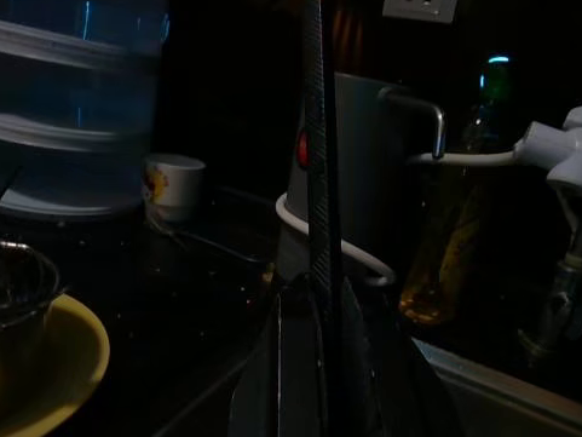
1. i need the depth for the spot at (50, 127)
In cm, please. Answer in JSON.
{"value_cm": 57.2}
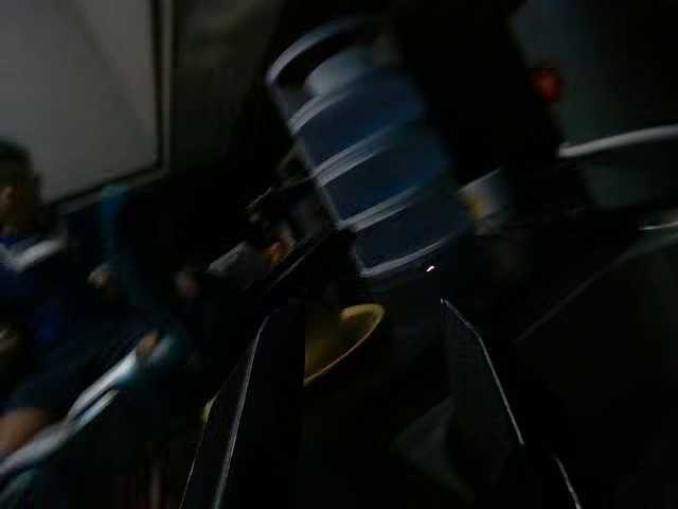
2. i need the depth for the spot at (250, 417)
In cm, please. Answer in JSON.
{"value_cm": 6.9}
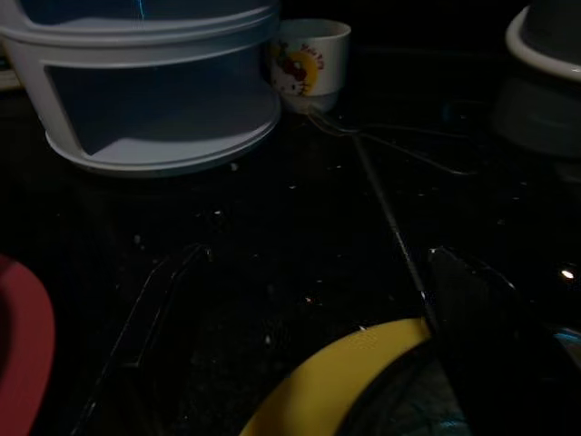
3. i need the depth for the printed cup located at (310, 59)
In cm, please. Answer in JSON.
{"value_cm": 35.8}
